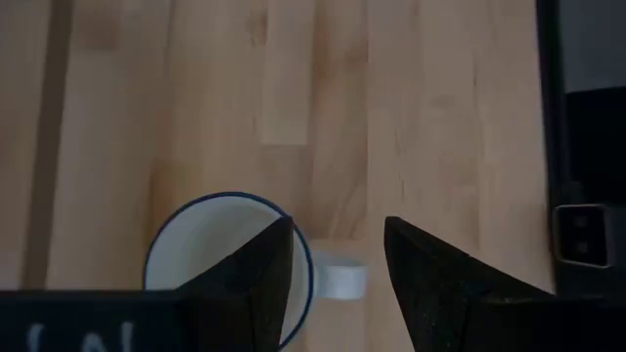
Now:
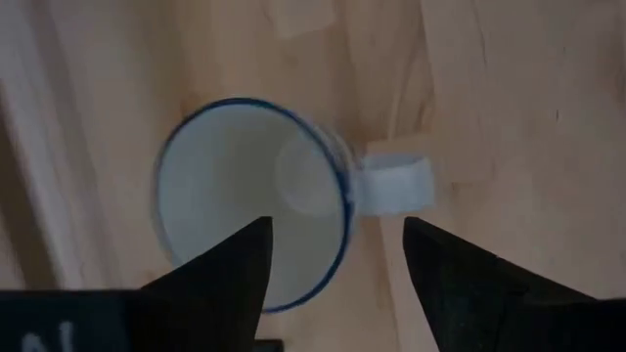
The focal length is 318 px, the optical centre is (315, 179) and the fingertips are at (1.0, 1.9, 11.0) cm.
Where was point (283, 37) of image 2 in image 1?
[264, 143]
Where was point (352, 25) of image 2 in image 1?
[319, 152]
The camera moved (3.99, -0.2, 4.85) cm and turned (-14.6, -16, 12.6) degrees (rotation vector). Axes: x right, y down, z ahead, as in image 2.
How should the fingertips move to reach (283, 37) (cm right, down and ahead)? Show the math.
Match in image 1: (264, 143)
Lens distortion: small
Without the rotation = (264, 143) rotated by (14.6, 16, -12.6) degrees = (336, 60)
Shift in x = 336 − 283 = 53 px
Pixels from centre = 336 − 315 = 21 px
Depth = (focal length × move right − pixels from centre × move ahead) ÷ shift = (318 × 3.99 − 21 × 4.85) ÷ 53 = (1268.82 − 101.85) ÷ 53 = 1166.97 ÷ 53 = 22.0 cm
Right of the camera = (x − centre x) × depth ÷ focal length = (283 − 315) × 22.0 ÷ 318 = -2.2 cm
Down from the camera = (y − centre y) × depth ÷ focal length = (37 − 179) × 22.0 ÷ 318 = -9.8 cm
From the fingertips = (right, down, depth) − fingertips = (-2.2, -9.8, 22.0) − (1.0, 1.9, 11.0) = (-3.2, -11.7, 11.0) cm
Between the fingers? no
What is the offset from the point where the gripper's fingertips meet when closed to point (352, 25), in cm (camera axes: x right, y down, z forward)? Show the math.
Match in image 1: (319, 152)
Lens distortion: small
Without the rotation = (319, 152) rotated by (14.6, 16, -12.6) degrees = (397, 53)
Shift in x = 397 − 352 = 45 px
Pixels from centre = 397 − 315 = 82 px
Depth = (focal length × move right − pixels from centre × move ahead) ÷ shift = (318 × 3.99 − 82 × 4.85) ÷ 45 = (1268.82 − 397.7) ÷ 45 = 871.12 ÷ 45 = 19.4 cm
Right of the camera = (x − centre x) × depth ÷ focal length = (352 − 315) × 19.4 ÷ 318 = 2.3 cm
Down from the camera = (y − centre y) × depth ÷ focal length = (25 − 179) × 19.4 ÷ 318 = -9.4 cm
From the fingertips = (right, down, depth) − fingertips = (2.3, -9.4, 19.4) − (1.0, 1.9, 11.0) = (1.3, -11.3, 8.4) cm
Between the fingers? no
